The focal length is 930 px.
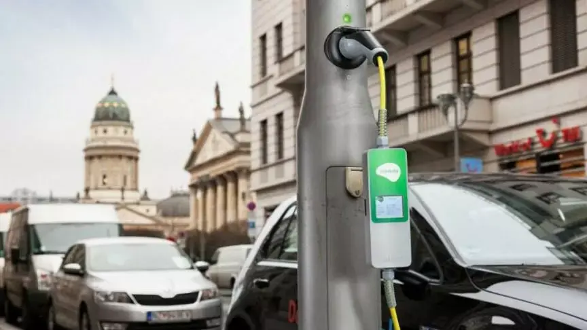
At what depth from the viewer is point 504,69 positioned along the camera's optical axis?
23.0 m

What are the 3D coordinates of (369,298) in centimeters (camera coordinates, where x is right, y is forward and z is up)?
(28, 338, -49)

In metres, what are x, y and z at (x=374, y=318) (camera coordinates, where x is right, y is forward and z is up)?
(0.29, 3.39, -0.56)

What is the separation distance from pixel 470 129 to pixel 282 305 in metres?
18.6

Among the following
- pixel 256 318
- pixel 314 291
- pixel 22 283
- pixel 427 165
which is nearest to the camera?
pixel 314 291

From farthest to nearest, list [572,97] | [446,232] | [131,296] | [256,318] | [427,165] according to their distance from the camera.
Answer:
[427,165] → [572,97] → [131,296] → [256,318] → [446,232]

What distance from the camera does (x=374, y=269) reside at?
11.1 ft

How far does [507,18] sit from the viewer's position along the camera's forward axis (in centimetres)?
2275

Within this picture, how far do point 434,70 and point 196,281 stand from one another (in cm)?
1526

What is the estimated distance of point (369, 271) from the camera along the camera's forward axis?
336cm

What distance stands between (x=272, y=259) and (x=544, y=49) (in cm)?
1685

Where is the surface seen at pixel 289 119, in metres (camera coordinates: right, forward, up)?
(-0.14, 34.88, 1.69)

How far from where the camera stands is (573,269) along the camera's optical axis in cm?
383

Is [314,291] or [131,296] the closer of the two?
[314,291]

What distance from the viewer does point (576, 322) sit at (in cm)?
313

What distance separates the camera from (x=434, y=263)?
416 centimetres

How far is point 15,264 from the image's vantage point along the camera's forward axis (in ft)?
57.8

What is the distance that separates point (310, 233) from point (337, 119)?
1.44 feet

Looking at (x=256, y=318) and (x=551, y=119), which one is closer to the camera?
(x=256, y=318)

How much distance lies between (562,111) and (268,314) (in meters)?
16.5

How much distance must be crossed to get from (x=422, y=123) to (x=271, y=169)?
43.9 ft

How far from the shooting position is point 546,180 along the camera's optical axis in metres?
5.04

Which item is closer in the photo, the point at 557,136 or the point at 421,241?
the point at 421,241
